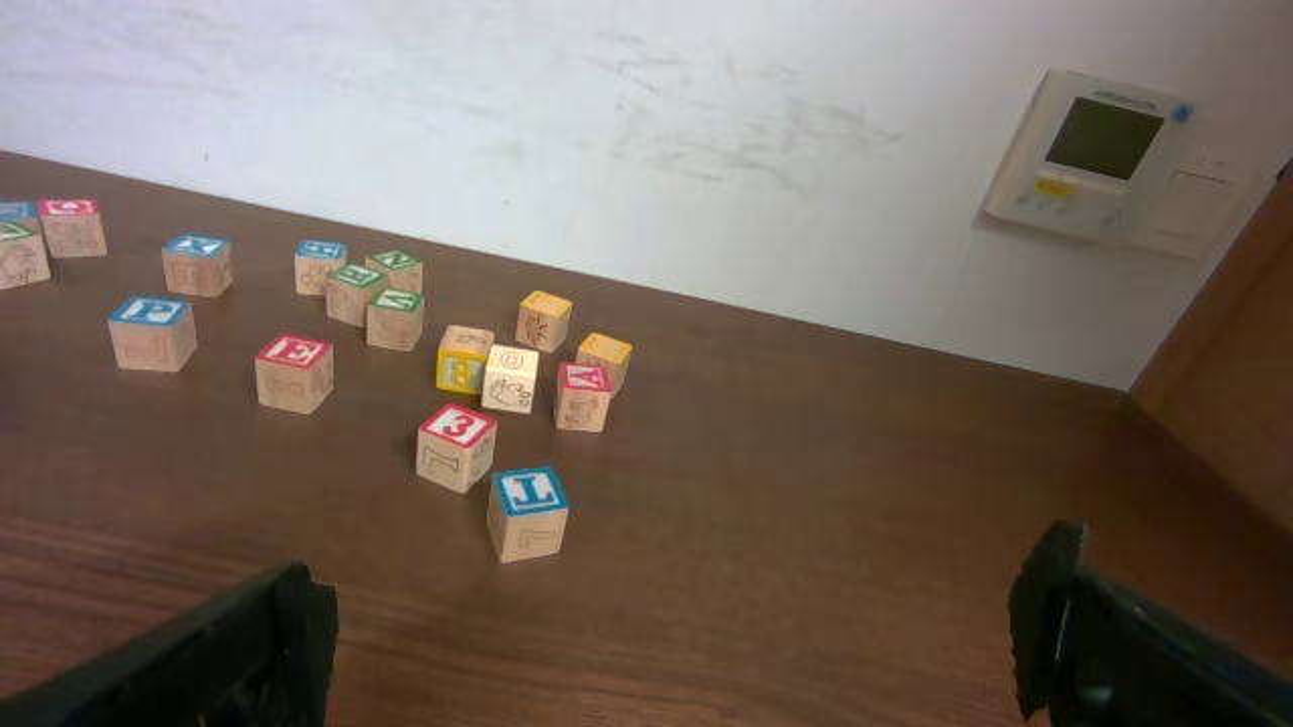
### How far should the jaws open to grab the red-faced cube located at (x=459, y=433)? Give it in cm. Roughly is fine.
4 cm wide.

